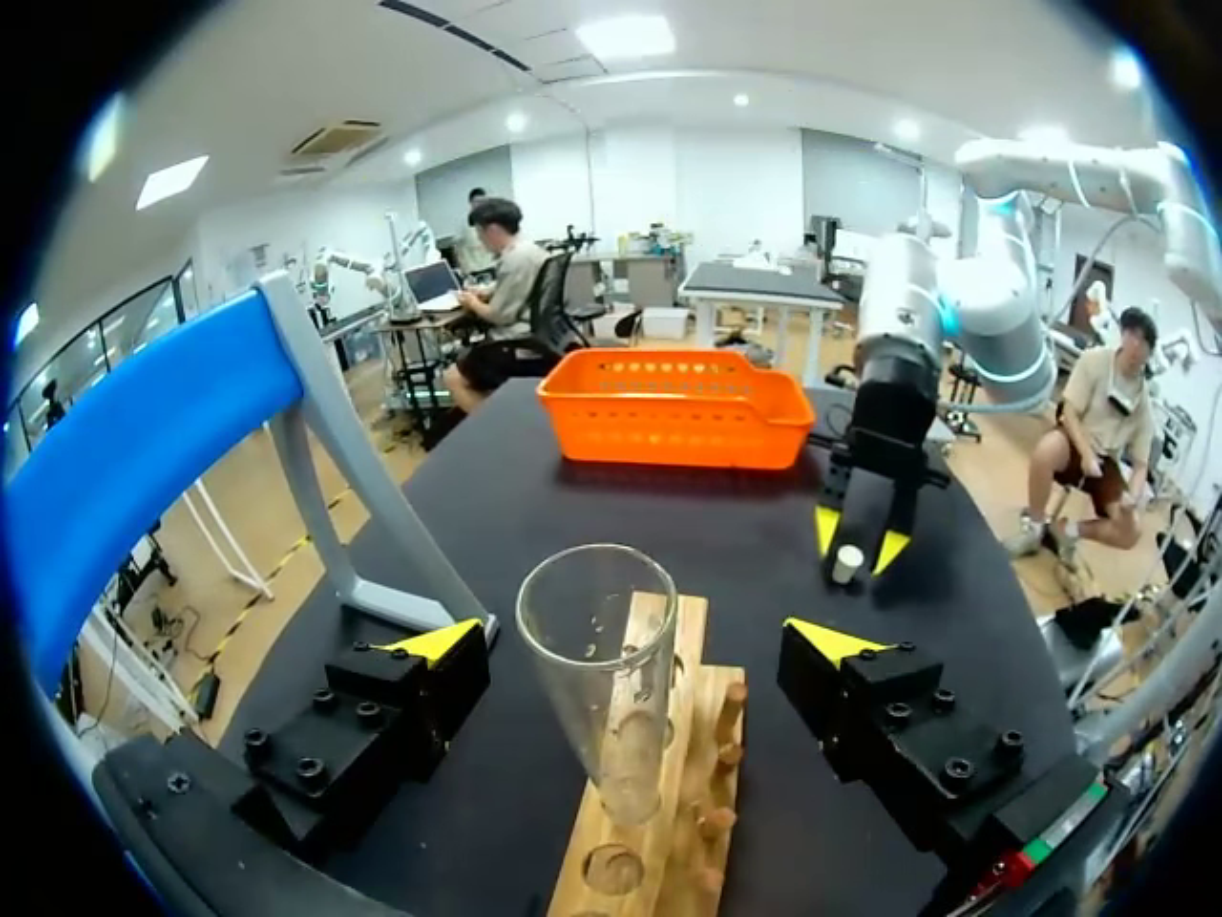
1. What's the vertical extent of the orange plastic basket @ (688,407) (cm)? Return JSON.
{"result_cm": 8.9}
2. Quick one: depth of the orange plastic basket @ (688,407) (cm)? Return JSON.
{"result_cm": 38.7}
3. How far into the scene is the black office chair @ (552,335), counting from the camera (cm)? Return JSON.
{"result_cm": 160.5}
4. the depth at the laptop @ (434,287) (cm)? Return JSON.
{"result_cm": 185.3}
